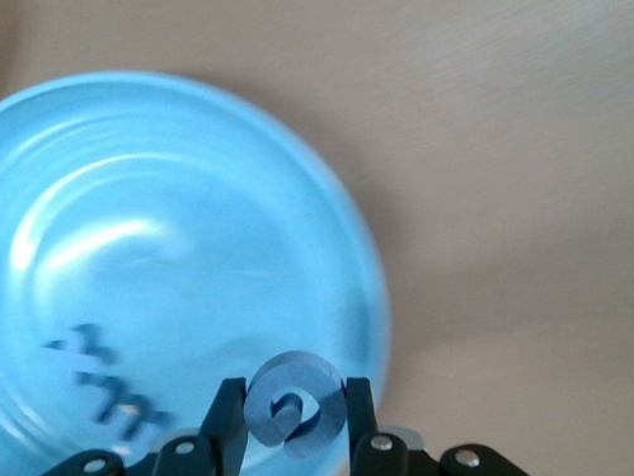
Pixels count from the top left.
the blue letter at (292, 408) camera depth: 14.7 centimeters.
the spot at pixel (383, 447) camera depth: 11.5 centimeters.
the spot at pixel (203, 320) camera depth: 21.5 centimeters.
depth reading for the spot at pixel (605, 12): 18.8 centimeters.
